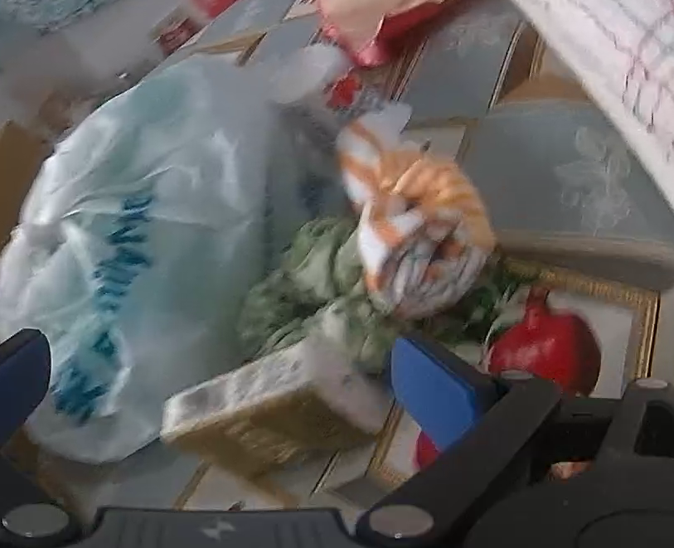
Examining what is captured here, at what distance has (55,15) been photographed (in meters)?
1.822

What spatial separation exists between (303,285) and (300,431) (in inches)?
2.70

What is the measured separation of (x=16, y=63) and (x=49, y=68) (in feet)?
0.434

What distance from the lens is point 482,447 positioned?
7.9 centimetres

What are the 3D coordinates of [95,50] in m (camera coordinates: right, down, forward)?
(-0.845, -0.795, 1.984)

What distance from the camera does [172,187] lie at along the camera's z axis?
0.306m

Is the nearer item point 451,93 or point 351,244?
point 351,244

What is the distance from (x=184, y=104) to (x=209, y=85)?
0.070 feet

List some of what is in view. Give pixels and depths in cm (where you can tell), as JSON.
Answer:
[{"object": "crumpled green cloth", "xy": [310, 278], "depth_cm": 27.6}, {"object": "knotted white plastic bag", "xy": [144, 253], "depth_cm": 29.5}, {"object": "white striped quilt", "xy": [625, 21]}, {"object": "orange-and-white striped rolled cloth", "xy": [418, 228], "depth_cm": 23.6}, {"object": "olive carton", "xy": [269, 410], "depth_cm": 23.4}]

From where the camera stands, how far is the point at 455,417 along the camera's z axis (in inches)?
4.15

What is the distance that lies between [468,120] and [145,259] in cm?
18.4

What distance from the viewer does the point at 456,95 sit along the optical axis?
33.8 centimetres

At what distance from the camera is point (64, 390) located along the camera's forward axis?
29.5cm

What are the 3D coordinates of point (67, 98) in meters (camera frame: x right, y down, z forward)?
(-0.963, -0.633, 2.021)

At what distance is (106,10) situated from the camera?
6.170 ft

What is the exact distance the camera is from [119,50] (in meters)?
1.998

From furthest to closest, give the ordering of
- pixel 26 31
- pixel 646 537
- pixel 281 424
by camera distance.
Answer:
1. pixel 26 31
2. pixel 281 424
3. pixel 646 537

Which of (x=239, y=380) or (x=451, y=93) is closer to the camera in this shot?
(x=239, y=380)
